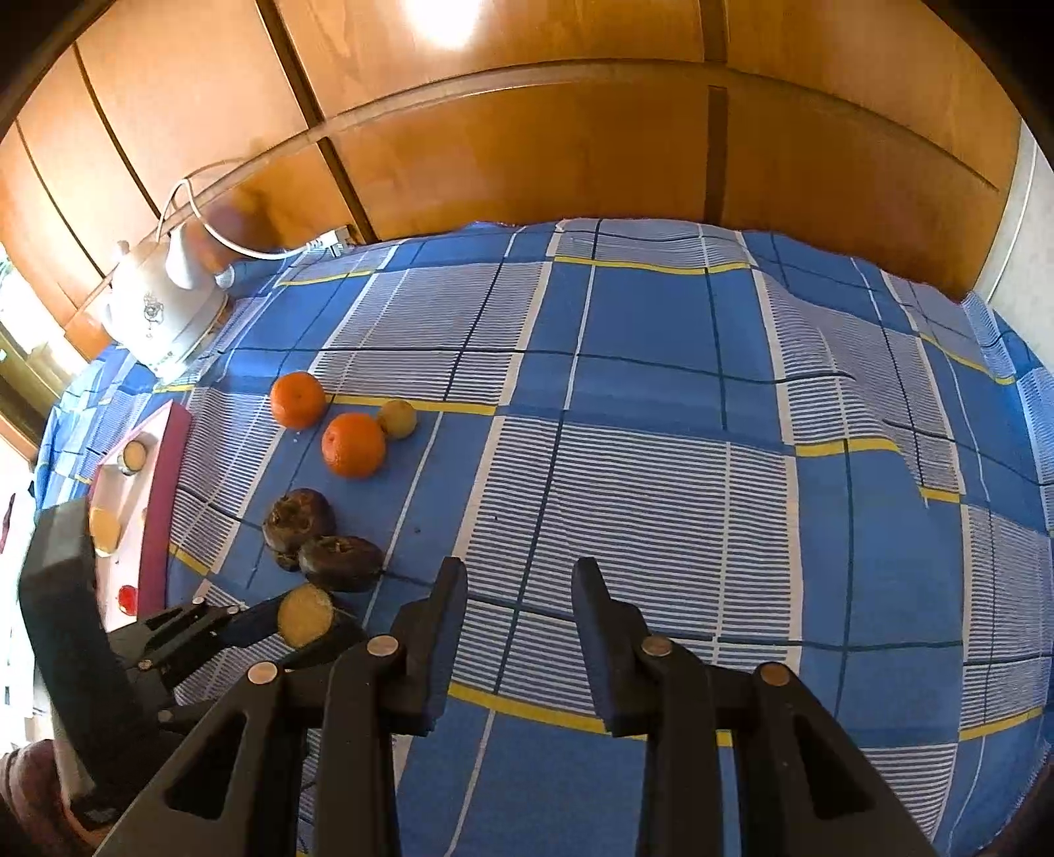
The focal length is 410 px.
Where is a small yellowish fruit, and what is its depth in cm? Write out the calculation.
Position in the image: (396, 418)
Opposite edges: (388, 400), (406, 436)
Span in pixels = √((406 − 388)² + (436 − 400)²) = 40 px
Real span ≈ 2.5 cm
Distance = focal length × real span ÷ span in pixels = 410 × 2.5 ÷ 40 = 25.6 cm
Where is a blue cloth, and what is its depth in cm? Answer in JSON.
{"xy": [799, 453], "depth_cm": 18.8}
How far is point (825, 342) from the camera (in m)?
0.203
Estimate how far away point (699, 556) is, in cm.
17.7
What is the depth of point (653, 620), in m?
0.166
